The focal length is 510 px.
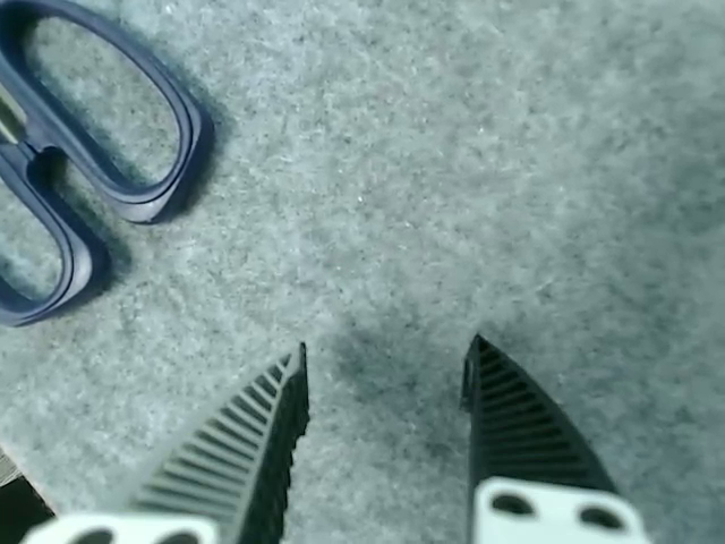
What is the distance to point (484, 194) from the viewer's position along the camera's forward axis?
11.9cm

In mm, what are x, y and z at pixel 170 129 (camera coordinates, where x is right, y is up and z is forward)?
(-47, 36, 126)

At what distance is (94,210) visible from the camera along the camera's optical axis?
0.430 ft

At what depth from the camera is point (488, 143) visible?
0.386 ft

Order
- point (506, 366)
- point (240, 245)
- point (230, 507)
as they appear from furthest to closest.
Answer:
1. point (240, 245)
2. point (506, 366)
3. point (230, 507)

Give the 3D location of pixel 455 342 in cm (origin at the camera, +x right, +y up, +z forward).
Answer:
(2.3, -1.7, 12.3)

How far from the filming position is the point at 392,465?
12.8cm

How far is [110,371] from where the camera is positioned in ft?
0.443

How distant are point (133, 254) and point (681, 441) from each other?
0.141 metres

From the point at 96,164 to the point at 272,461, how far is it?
0.081 metres

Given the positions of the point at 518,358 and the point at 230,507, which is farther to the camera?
the point at 518,358

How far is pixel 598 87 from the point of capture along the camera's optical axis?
0.374ft

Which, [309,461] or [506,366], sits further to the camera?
[309,461]

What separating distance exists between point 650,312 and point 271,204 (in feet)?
0.303

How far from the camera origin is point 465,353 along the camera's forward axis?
0.406 feet

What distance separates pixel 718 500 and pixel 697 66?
100mm

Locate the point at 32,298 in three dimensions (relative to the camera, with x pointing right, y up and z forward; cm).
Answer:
(-8.7, -0.6, 13.5)

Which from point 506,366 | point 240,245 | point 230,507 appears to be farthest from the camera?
point 240,245

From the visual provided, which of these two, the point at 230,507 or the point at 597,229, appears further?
the point at 597,229

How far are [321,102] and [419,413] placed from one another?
79 millimetres

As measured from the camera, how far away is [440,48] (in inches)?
4.60

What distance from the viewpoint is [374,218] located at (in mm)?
123
